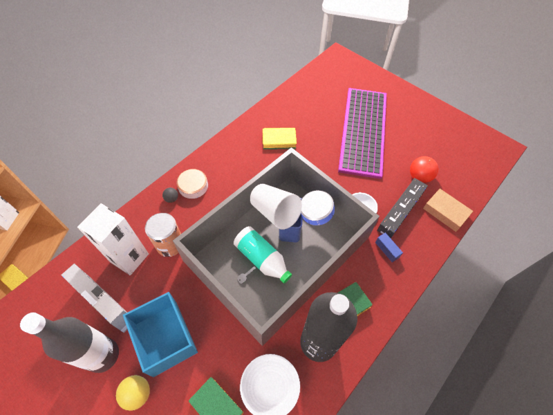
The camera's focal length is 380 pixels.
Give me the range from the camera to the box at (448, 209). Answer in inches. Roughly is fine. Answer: 41 in
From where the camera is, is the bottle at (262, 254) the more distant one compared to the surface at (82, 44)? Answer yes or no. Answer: no
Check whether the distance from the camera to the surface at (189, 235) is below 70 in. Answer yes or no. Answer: yes
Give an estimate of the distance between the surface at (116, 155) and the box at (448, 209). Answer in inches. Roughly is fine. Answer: 66 in
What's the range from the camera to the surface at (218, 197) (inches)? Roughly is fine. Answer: 43 in
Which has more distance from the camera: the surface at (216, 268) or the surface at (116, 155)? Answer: the surface at (116, 155)
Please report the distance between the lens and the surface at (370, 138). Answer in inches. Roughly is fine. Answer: 47 in
